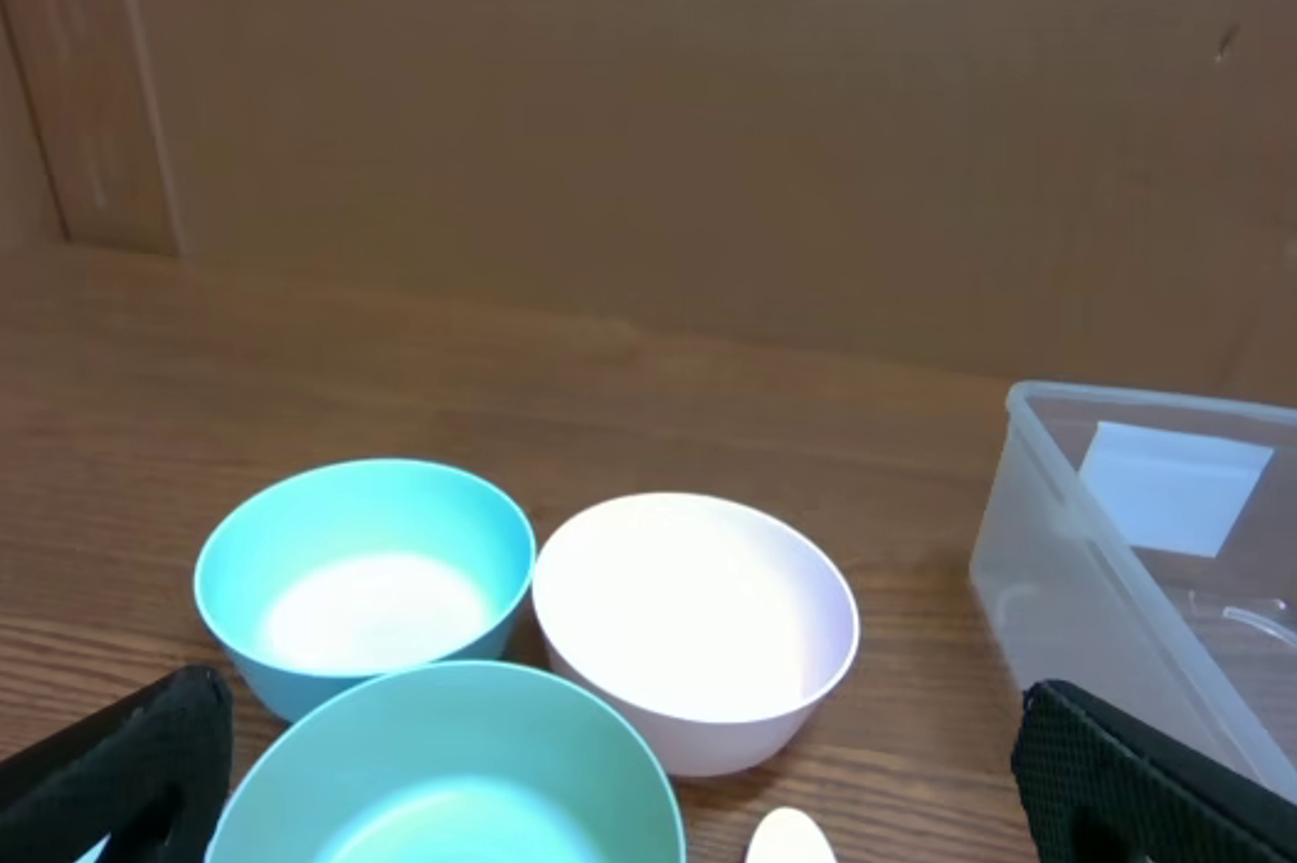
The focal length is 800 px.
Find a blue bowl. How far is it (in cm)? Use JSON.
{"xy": [363, 568], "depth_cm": 34.7}
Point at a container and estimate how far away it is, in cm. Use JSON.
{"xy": [696, 615], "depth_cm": 34.2}
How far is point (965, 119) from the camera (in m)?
0.521
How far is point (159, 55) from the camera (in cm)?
56.4
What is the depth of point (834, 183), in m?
0.552
